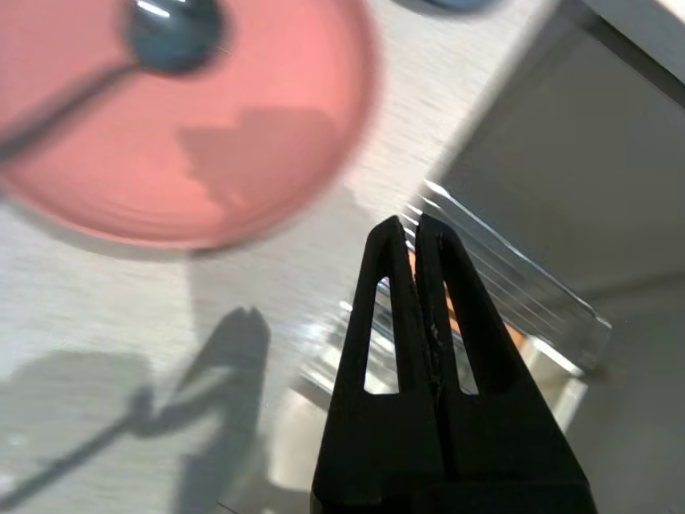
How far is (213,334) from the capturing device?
259 mm

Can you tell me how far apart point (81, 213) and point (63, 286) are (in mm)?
36

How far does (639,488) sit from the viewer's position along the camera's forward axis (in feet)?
1.57

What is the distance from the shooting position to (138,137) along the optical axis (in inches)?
10.47

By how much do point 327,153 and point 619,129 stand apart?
35.2 centimetres

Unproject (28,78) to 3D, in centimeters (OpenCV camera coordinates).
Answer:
(-15.2, -8.6, 25.8)

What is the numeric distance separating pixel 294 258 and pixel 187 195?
0.06 m

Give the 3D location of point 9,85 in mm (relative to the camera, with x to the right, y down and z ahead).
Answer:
(-158, -82, 255)

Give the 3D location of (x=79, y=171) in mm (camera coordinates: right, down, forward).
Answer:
(-125, -41, 254)

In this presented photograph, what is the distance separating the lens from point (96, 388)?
24.3cm

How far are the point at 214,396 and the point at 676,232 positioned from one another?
0.54 metres

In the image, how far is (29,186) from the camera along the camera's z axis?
0.24 metres

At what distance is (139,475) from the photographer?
238mm

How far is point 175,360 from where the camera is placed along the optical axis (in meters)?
0.25

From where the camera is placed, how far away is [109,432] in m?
0.24

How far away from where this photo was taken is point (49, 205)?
0.793 ft

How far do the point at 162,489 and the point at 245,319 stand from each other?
0.09 m

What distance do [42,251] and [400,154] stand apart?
0.19 meters
